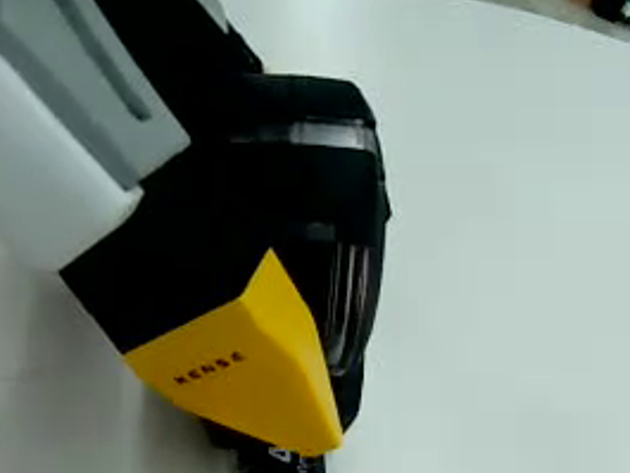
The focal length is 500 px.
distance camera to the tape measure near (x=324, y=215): 10.4 cm.
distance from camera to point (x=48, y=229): 6.3 cm.
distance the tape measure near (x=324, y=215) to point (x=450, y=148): 18.1 cm.
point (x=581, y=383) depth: 16.5 cm.
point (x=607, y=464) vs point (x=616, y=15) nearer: Point (x=607, y=464).
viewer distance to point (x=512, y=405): 15.7 cm.
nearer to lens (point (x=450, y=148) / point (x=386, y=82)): Point (x=450, y=148).
